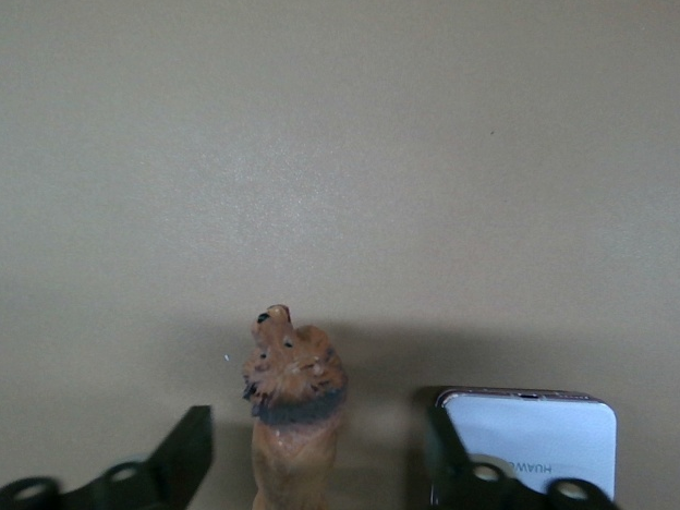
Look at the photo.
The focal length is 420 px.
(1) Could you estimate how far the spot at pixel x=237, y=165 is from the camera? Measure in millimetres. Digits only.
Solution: 199
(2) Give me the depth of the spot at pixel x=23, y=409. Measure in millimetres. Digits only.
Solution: 194
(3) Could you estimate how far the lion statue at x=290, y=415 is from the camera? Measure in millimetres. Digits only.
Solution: 125
